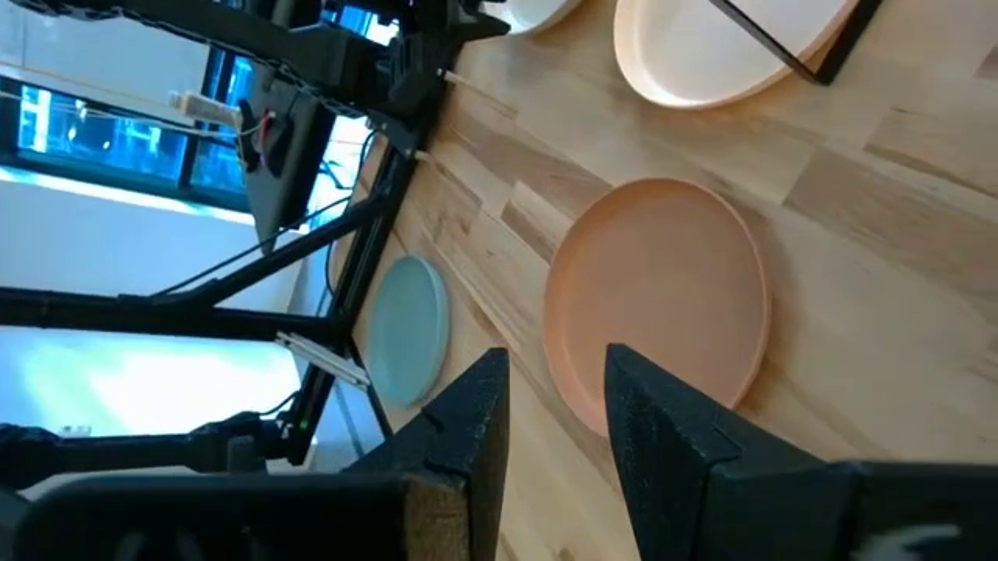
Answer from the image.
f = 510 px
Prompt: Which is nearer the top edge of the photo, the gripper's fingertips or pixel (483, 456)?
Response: The gripper's fingertips

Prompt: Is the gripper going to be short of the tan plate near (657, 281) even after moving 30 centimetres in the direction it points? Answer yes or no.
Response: No

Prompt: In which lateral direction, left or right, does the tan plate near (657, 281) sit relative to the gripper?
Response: Right

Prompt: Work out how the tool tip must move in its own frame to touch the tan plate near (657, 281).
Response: Right 9.7 centimetres / down 7.2 centimetres / forward 24.6 centimetres

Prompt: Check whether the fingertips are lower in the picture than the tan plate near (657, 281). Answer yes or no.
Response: Yes

